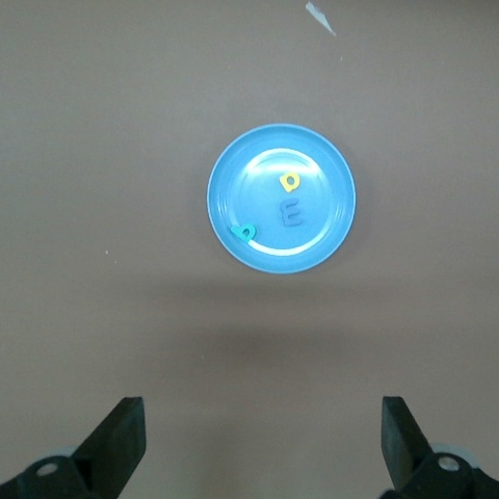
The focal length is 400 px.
<question>Estimate how much forward motion is left before the fingertips draw even with the blue plate at (281, 200). (Unit: cm) Answer in a sentence.</question>
<answer>The approach-axis offset between the TCP and the blue plate at (281, 200) is 40.0 cm.</answer>
<question>From what the wrist cam shows, up or down to be dead-on the blue plate at (281, 200)? Answer in a sentence.</question>
<answer>In the camera picture, the jaws need to travel toward the blue plate at (281, 200) by going up.</answer>
